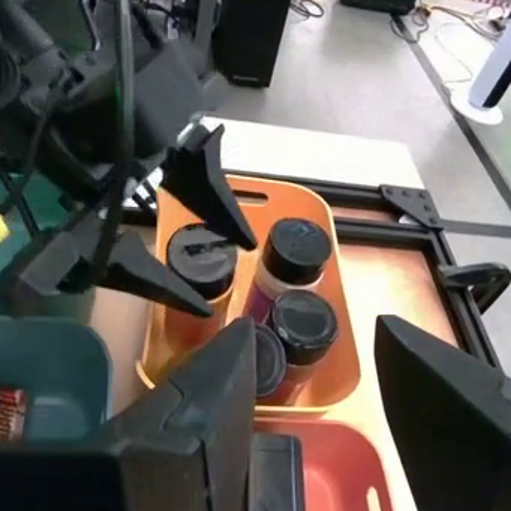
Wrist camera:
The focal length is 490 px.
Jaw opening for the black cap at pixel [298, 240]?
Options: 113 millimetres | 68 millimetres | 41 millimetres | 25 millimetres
41 millimetres
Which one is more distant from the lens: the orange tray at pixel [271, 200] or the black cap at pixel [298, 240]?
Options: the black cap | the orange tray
the orange tray
